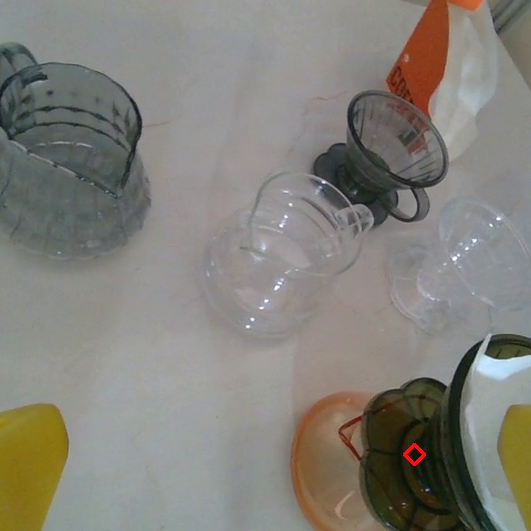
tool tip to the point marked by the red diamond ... 7.1 in
